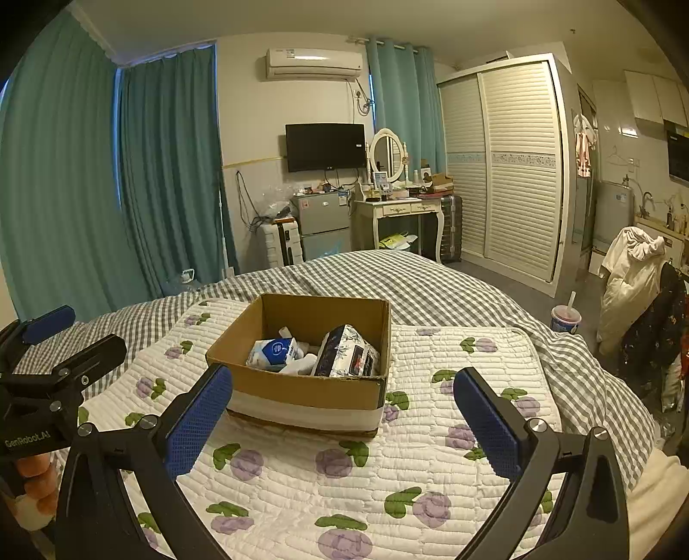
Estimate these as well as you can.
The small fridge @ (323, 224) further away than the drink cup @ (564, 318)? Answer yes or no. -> Yes.
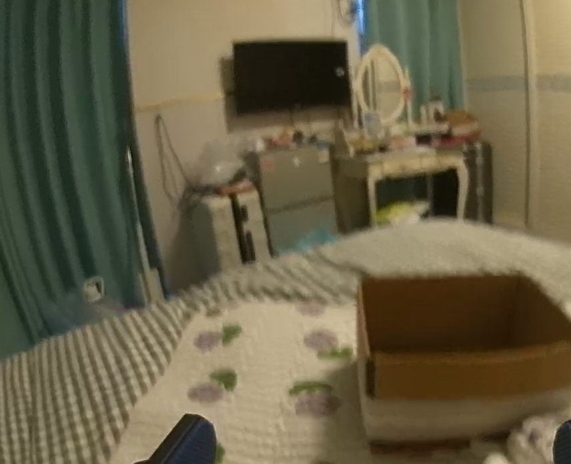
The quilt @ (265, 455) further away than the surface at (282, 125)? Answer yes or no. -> No.
